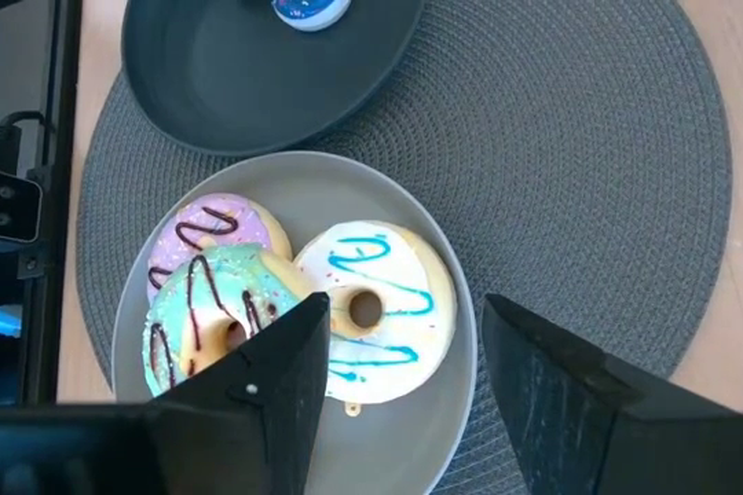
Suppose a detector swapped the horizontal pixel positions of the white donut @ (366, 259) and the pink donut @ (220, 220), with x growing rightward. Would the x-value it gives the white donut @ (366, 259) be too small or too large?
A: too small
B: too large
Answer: A: too small
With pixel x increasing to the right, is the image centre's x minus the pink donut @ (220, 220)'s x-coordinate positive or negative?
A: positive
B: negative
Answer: A: positive
